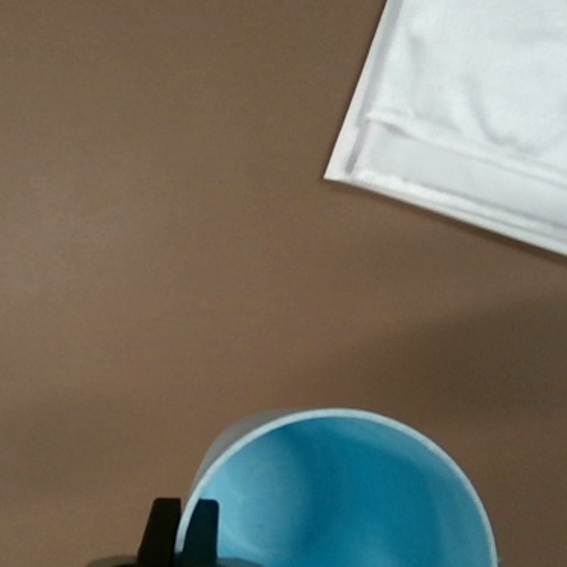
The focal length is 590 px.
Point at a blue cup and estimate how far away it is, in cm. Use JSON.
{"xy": [340, 496], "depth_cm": 20.9}
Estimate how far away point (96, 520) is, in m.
0.436
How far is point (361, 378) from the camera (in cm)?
40.8
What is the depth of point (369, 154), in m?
0.378
